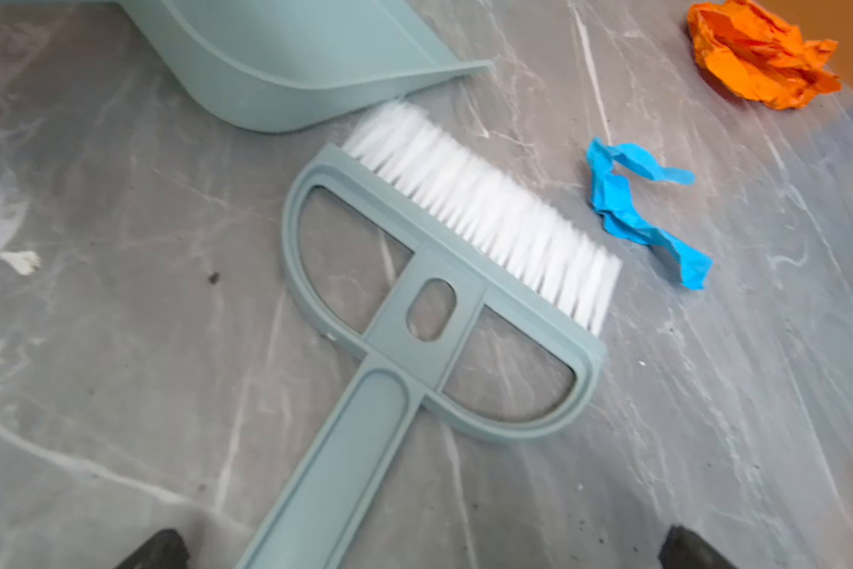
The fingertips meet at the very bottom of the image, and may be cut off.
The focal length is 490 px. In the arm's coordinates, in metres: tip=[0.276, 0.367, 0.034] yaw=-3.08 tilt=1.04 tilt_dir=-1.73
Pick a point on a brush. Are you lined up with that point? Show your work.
Brush: pixel (445, 308)
Where the gripper would land if it went straight down: (383, 559)
Gap right in the image ≈ 0.017 m
Gap up in the image ≈ 0.064 m
Image right, in the arm's axes = (cos(yaw), sin(yaw)) = (cos(-3.08), sin(-3.08)) = (-0.998, -0.062)
Image up, in the arm's axes = (-sin(yaw), cos(yaw)) = (0.062, -0.998)
Move = gap right × image right + gap up × image up = 0.017 × (-0.998, -0.062) + 0.064 × (0.062, -0.998) = (-0.013, -0.065) m
Target = tip + move = (0.276, 0.367) + (-0.013, -0.065) = (0.263, 0.302) m
Distance to move = √((-0.013)² + (-0.065)²) = 0.066 m
Lined up (within 0.02 m)? 0.066 ≥ 0.02, so no
